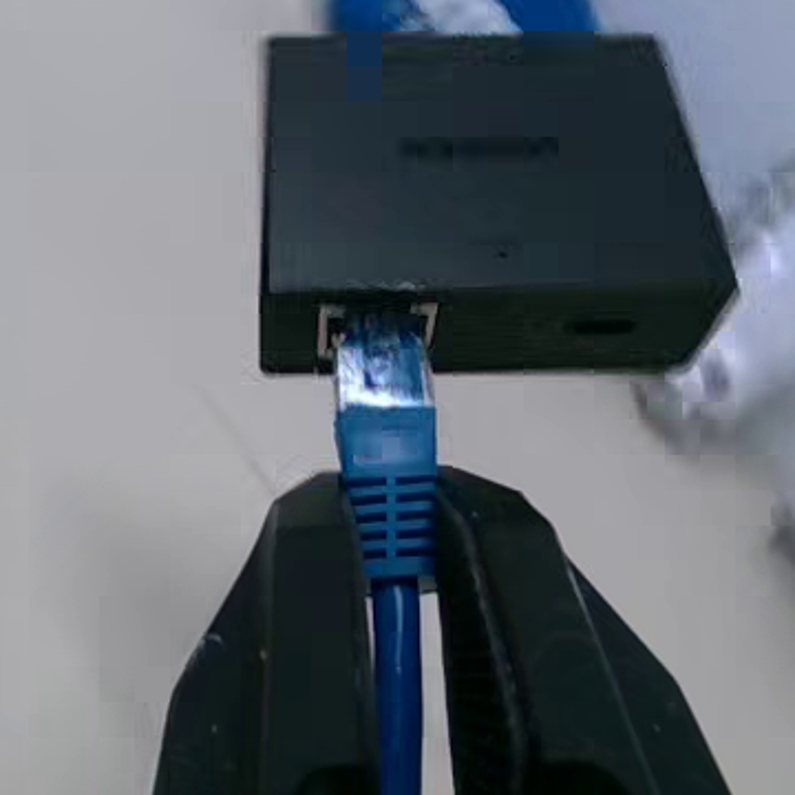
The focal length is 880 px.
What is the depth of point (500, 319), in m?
0.10
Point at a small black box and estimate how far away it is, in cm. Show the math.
Pixel: (495, 186)
Opposite edges: (265, 204), (708, 202)
Size in the image = sqrt((708 - 265)^2 + (204 - 202)^2) = 443 px
Real size ≈ 5.2 cm
Depth = focal length * real size / size in the image = 880 * 5.2 / 443 = 10.3 cm
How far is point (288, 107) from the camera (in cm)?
10.9
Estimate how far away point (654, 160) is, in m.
0.10
